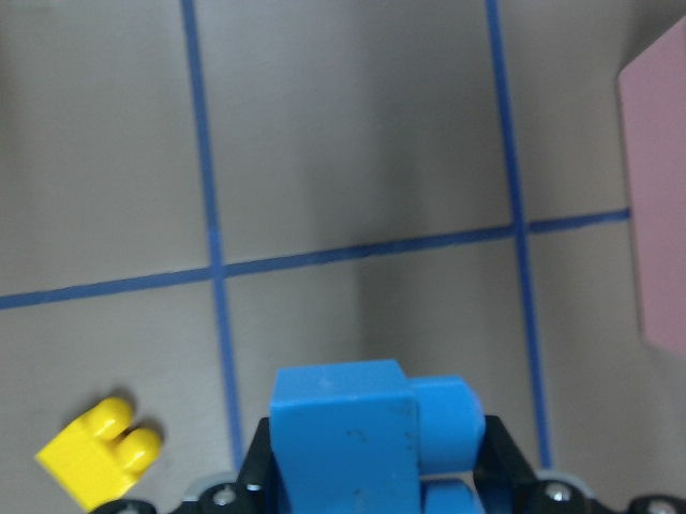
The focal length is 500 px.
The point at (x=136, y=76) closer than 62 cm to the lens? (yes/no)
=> Yes.
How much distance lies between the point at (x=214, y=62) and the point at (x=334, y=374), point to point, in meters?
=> The direct distance between the point at (x=214, y=62) and the point at (x=334, y=374) works out to 0.316 m.
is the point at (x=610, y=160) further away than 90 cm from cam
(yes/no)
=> No.
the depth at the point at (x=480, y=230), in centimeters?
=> In this image, the depth of the point at (x=480, y=230) is roughly 39.2 cm.
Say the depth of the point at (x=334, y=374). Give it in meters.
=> The point at (x=334, y=374) appears at a camera distance of 0.145 m.
